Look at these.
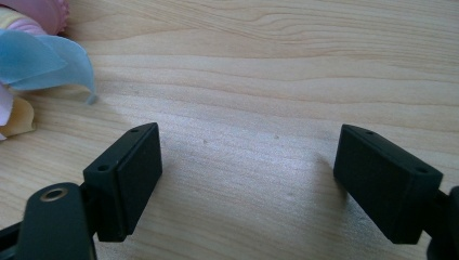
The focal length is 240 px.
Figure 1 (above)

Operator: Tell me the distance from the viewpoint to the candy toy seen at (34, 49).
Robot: roughly 81 millimeters
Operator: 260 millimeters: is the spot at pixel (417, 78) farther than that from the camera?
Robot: no
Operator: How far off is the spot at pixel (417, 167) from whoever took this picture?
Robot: roughly 61 millimeters
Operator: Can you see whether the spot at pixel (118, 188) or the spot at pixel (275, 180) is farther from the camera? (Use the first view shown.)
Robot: the spot at pixel (275, 180)
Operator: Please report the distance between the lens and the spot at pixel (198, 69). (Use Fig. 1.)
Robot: roughly 128 millimeters
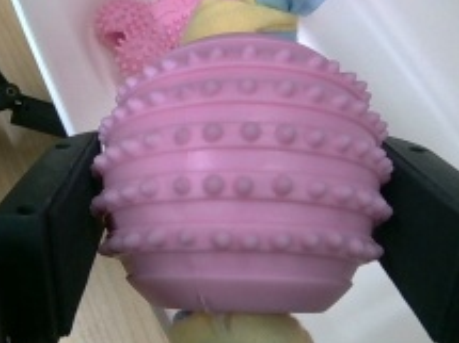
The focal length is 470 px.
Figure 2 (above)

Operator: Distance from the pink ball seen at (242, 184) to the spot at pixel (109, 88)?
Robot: roughly 204 millimeters
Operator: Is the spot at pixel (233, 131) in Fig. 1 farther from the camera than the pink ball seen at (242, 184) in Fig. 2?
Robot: yes
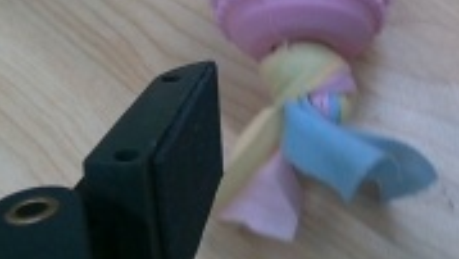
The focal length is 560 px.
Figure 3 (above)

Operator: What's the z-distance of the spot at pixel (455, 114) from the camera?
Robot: roughly 176 millimeters
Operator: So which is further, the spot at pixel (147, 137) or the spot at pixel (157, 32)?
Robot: the spot at pixel (157, 32)
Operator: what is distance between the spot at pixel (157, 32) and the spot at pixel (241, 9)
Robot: roughly 58 millimeters
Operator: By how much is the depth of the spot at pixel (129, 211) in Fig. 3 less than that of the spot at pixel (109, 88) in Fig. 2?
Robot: 181 millimeters
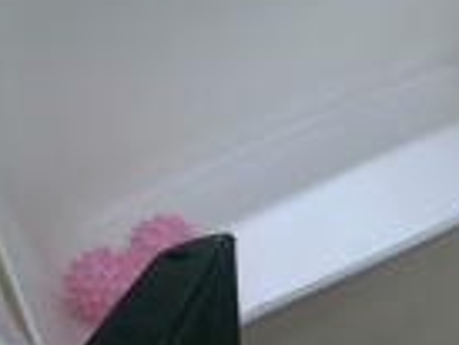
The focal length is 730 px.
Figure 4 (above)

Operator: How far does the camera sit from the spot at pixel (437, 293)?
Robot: roughly 182 millimeters
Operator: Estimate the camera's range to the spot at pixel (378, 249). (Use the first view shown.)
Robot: roughly 87 millimeters
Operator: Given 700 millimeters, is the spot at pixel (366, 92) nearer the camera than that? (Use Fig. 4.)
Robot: yes
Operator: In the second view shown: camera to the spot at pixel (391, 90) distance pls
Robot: roughly 268 millimeters
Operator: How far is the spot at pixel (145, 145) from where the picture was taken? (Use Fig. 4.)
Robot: roughly 346 millimeters
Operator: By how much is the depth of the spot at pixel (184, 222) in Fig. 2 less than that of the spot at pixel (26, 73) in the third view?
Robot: 135 millimeters
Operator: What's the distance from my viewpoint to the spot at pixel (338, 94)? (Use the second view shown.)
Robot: roughly 81 millimeters
